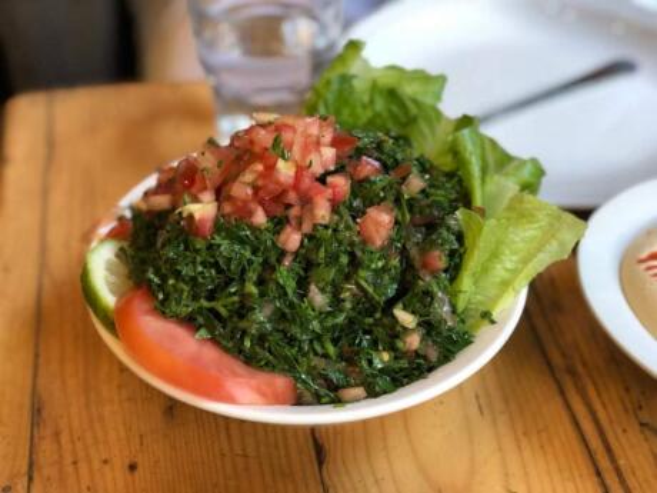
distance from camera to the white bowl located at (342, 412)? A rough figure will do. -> The camera is 0.43m from the white bowl located at (342, 412).
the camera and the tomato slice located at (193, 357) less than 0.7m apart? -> yes
